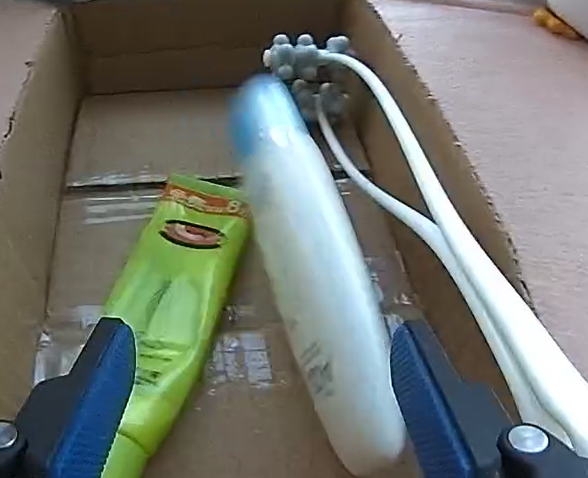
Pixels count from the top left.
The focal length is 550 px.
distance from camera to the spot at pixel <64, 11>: 25.7 cm
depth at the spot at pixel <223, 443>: 18.8 cm
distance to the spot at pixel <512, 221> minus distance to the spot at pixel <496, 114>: -5.7 cm
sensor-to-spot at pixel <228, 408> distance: 19.7 cm
